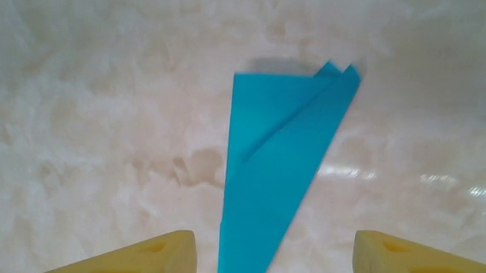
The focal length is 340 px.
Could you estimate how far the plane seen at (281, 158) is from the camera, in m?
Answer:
0.216
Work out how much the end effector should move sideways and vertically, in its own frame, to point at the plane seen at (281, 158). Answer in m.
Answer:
0.005 right; 0.045 down
